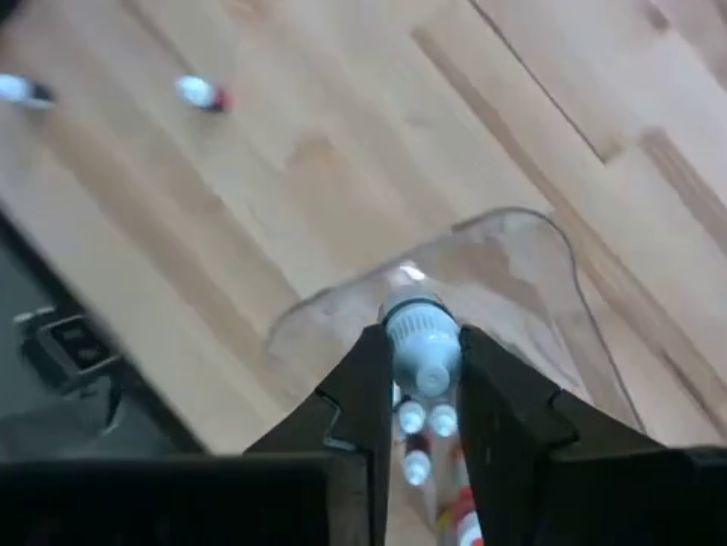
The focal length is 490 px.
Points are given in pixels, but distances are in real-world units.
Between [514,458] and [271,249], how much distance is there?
31.1cm

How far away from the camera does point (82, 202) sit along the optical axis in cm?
38.3

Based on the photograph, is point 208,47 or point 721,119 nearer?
point 721,119

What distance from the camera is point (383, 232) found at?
1.154 feet

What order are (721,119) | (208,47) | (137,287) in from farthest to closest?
(137,287)
(208,47)
(721,119)

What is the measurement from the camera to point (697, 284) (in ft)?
1.06

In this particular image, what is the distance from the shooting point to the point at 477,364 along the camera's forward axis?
0.287ft

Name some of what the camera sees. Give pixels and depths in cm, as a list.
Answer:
- white-capped bottle (423,345): 9.2 cm

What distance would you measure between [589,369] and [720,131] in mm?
180

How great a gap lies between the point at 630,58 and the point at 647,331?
0.18m

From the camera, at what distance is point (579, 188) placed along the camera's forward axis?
328 millimetres

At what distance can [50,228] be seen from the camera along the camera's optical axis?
1.276 ft

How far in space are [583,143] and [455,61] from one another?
10.3cm

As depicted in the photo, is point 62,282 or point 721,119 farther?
point 62,282

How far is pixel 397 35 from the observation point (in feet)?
1.10

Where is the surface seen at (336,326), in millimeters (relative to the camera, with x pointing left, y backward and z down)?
(19, -366, 39)

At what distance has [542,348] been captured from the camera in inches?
13.59

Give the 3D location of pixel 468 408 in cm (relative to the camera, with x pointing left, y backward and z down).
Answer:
(-2.0, -9.3, 2.6)
